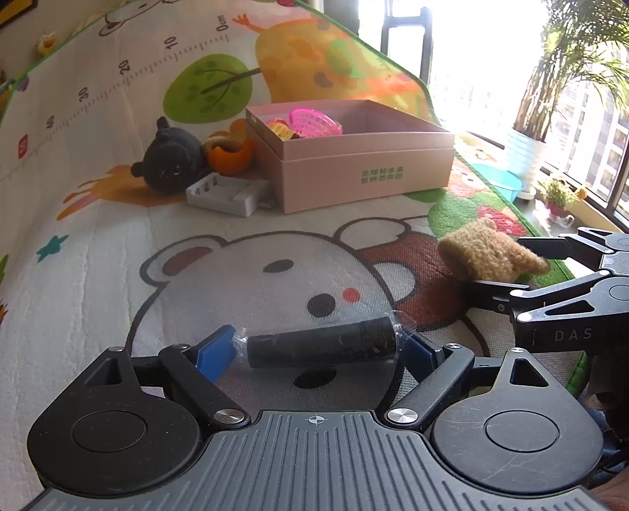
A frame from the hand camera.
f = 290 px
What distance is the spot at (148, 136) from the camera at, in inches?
Roughly 16.3 inches from the viewpoint.

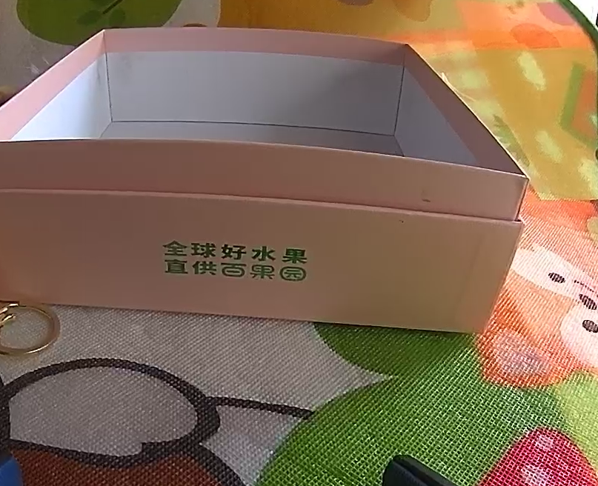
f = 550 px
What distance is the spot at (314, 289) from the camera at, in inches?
Roughly 7.5 inches from the viewpoint.

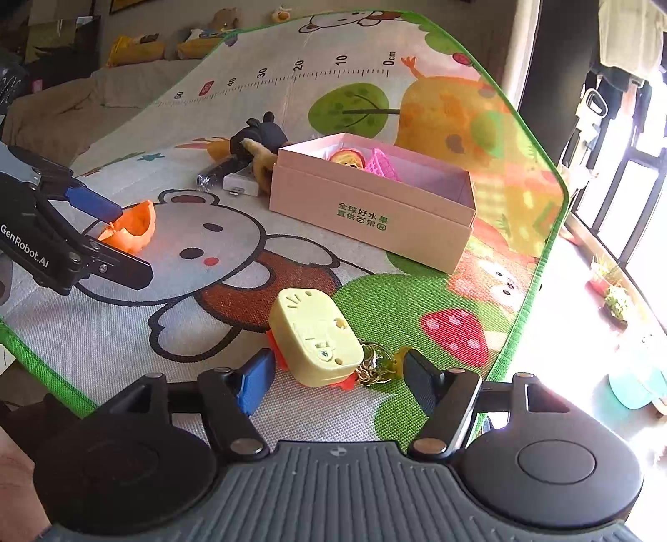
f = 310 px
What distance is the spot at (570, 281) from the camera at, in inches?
Roughly 67.8 inches from the viewpoint.

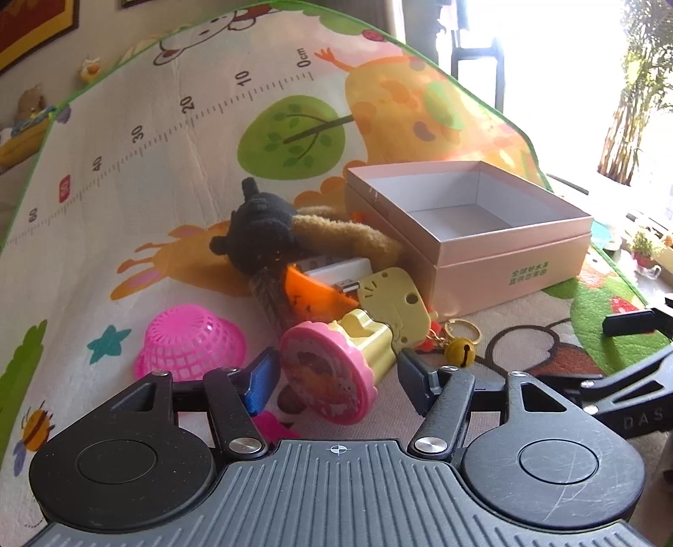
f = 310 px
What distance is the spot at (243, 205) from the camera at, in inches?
Roughly 10.4 inches from the viewpoint.

